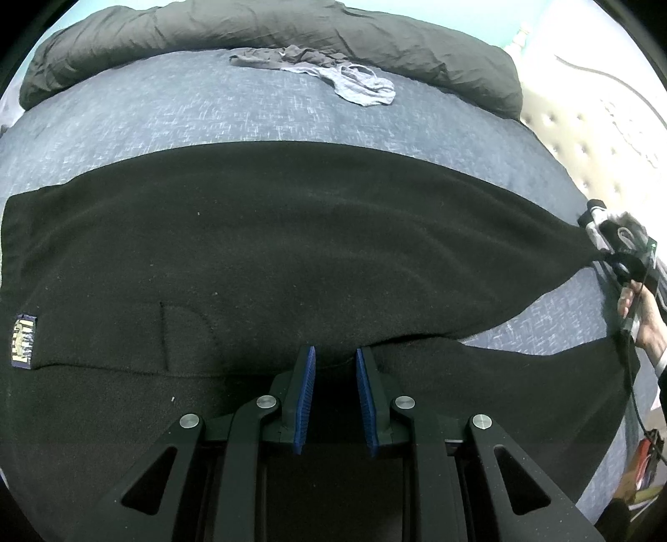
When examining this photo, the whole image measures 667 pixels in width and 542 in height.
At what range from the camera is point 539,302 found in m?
0.232

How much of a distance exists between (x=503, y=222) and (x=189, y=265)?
1.031 ft

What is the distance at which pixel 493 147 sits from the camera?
46.4cm

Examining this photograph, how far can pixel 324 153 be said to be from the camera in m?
0.210

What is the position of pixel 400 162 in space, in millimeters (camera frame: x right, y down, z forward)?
(67, -124, 236)

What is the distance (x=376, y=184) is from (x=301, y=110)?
17.9 cm

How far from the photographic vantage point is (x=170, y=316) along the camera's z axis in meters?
0.112

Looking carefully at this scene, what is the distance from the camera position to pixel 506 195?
282 millimetres

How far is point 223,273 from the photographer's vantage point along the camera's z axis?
0.130 metres

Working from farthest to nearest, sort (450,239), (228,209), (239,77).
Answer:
1. (239,77)
2. (450,239)
3. (228,209)

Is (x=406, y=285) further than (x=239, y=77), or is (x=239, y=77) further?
(x=239, y=77)

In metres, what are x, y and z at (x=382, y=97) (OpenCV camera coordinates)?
(0.090, -0.350, 0.385)

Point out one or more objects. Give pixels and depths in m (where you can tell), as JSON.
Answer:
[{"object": "cream tufted headboard", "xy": [583, 124]}, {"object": "small label", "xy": [25, 342]}, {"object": "black fleece garment", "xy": [291, 233], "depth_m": 0.158}, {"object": "blue-grey bed", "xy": [167, 107], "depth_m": 0.223}, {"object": "dark grey duvet", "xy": [291, 29]}, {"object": "small grey garment", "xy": [354, 83], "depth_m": 0.391}]

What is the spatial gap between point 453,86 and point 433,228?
0.786 meters

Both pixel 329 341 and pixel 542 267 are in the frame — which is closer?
pixel 329 341

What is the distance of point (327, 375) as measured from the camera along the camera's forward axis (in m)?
0.126

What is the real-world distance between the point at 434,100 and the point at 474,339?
2.142ft

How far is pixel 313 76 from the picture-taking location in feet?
1.231
